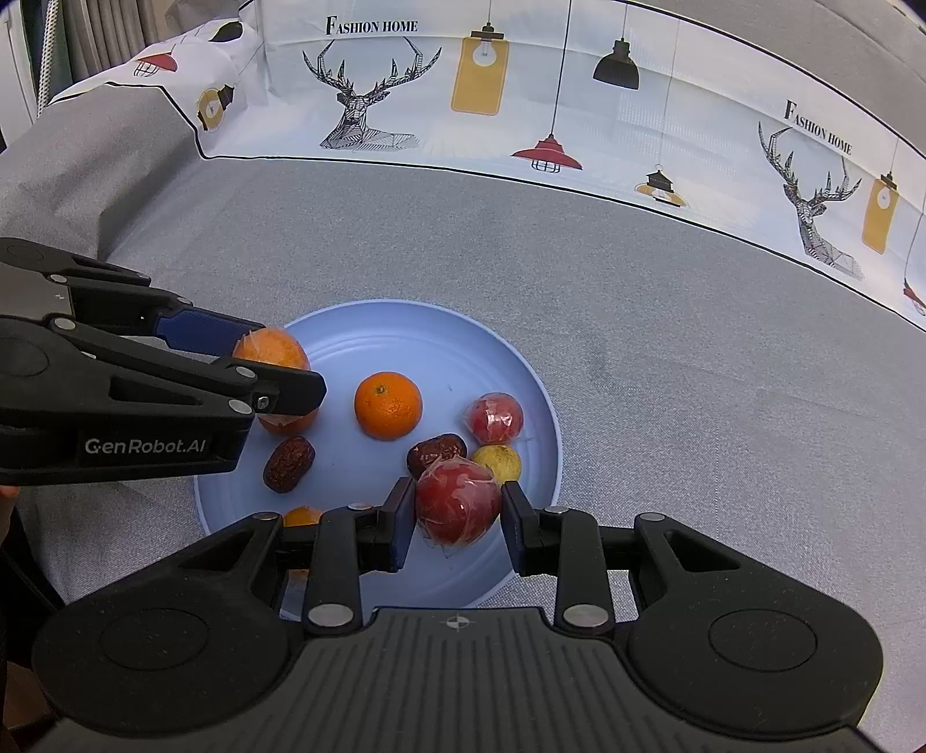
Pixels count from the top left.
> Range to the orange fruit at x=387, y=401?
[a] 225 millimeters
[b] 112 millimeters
a
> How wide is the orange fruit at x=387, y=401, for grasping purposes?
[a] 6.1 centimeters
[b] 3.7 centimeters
b
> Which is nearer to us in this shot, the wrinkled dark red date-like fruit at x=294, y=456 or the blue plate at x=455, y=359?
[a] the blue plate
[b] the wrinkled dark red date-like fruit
b
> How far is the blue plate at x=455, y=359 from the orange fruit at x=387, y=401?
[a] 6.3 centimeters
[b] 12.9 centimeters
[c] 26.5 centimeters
a
